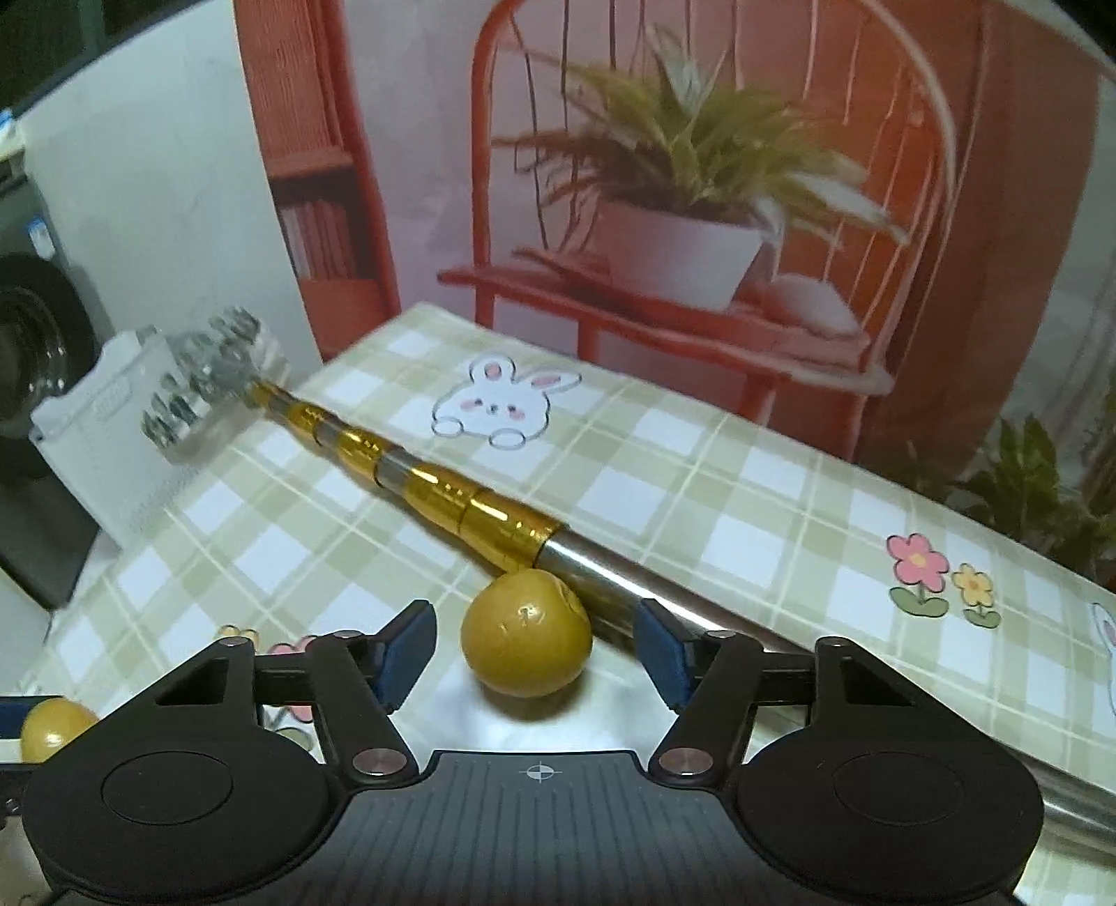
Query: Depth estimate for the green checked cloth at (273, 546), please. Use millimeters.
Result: 244 millimeters
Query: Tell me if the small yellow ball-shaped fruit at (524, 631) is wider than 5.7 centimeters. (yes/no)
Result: No
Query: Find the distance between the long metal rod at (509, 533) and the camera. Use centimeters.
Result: 21.6 centimeters
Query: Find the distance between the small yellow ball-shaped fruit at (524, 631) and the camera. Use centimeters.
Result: 16.7 centimeters
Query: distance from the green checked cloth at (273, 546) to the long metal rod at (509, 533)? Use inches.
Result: 5.1 inches
